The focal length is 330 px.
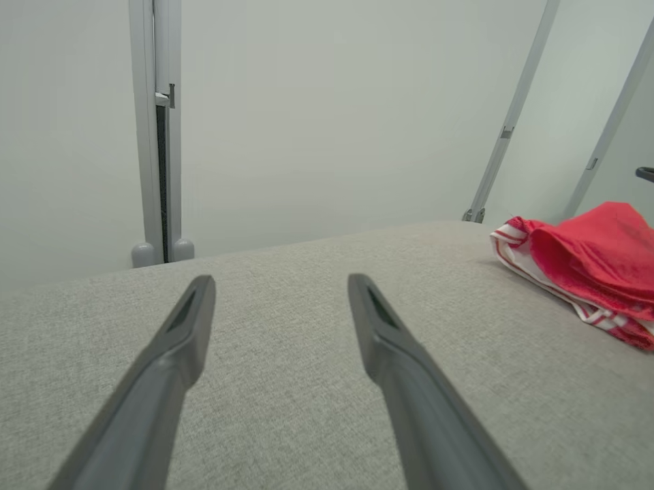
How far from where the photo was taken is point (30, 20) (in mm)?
358

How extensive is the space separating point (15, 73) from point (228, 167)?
0.317m

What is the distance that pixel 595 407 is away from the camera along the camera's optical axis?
8.61 inches

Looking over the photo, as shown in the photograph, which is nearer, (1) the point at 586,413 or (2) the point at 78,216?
(1) the point at 586,413

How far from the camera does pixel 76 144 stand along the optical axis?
43.6cm

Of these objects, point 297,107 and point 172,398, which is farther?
point 297,107

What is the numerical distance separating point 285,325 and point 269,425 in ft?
0.264

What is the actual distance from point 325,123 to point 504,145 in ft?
2.360

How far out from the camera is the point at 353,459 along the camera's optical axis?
0.491 feet

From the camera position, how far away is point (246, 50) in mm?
538

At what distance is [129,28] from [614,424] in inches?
25.48

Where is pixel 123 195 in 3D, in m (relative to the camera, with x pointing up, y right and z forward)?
(0.081, -0.327, 0.502)

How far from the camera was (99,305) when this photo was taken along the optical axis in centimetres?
21.5

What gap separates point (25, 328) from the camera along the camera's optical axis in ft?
0.599

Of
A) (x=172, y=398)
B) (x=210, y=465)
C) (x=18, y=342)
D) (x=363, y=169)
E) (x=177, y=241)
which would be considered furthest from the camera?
(x=363, y=169)

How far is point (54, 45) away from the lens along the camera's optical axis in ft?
1.255

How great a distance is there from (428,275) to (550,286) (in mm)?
115

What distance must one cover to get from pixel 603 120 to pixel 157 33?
4.023ft

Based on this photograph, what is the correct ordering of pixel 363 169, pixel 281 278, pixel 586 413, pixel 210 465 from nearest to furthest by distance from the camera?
pixel 210 465 < pixel 586 413 < pixel 281 278 < pixel 363 169

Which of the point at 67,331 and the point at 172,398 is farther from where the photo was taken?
the point at 67,331

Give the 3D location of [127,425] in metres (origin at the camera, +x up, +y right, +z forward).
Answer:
(-0.033, -0.036, 0.054)

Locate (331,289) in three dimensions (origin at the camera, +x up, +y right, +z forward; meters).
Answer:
(-0.039, 0.004, 0.288)

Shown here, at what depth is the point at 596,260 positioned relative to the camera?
0.314 meters
